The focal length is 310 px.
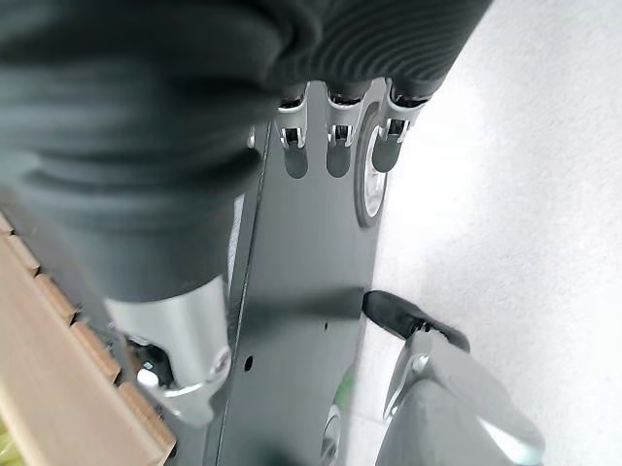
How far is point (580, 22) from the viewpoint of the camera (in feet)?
1.704

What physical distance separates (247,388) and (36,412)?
0.121 m

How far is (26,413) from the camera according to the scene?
162mm

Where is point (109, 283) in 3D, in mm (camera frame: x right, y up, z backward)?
(-38, -7, -62)

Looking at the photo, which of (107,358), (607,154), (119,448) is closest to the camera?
(119,448)

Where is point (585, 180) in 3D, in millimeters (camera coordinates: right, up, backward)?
(474, 112, -510)

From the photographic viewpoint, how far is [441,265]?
58.0 centimetres

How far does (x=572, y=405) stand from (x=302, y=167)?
627mm

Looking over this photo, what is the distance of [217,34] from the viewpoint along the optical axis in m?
0.044

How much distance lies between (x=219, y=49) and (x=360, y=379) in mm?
676

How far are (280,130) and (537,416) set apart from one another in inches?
25.39

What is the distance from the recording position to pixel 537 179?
53.4cm

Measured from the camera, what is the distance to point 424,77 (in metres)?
0.086

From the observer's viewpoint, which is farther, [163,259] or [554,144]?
[554,144]

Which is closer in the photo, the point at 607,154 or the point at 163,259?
the point at 163,259

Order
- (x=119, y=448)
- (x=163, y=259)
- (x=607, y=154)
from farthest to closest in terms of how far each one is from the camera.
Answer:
(x=607, y=154)
(x=119, y=448)
(x=163, y=259)

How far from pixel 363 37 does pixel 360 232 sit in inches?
16.74

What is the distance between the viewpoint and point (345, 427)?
63.8 cm

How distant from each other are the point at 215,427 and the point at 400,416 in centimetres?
14.9

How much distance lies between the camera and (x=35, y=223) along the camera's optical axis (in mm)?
291

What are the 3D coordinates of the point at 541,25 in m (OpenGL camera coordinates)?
(0.430, 0.394, -0.540)

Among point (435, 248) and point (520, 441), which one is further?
point (435, 248)

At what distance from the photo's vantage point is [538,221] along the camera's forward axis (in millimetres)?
530
